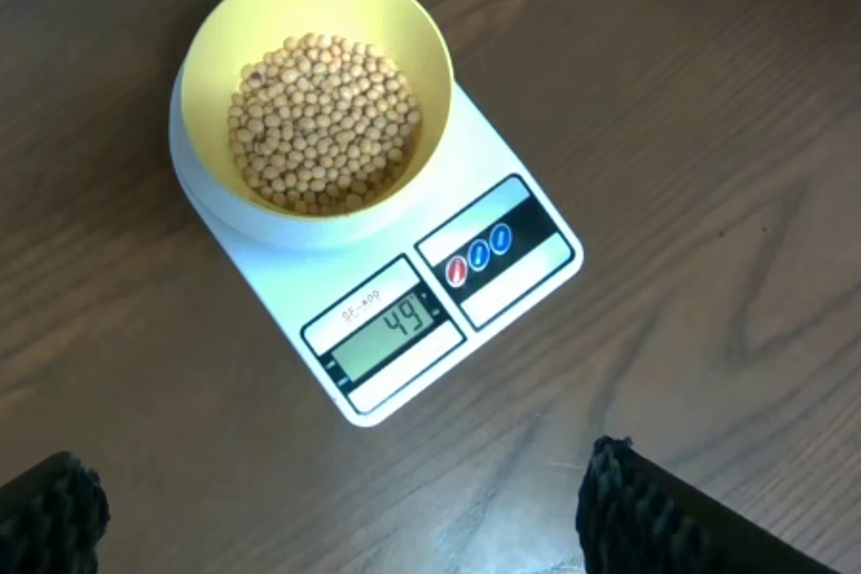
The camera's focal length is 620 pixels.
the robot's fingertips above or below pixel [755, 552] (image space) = above
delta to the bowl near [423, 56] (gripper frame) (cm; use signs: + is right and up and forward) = [4, 3, 23]
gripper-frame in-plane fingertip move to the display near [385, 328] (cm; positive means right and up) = [2, -9]
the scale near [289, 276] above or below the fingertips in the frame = above
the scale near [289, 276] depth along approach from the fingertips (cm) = 21
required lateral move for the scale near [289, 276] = left
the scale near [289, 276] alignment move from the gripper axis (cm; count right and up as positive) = [-3, -7]
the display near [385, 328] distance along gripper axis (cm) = 20
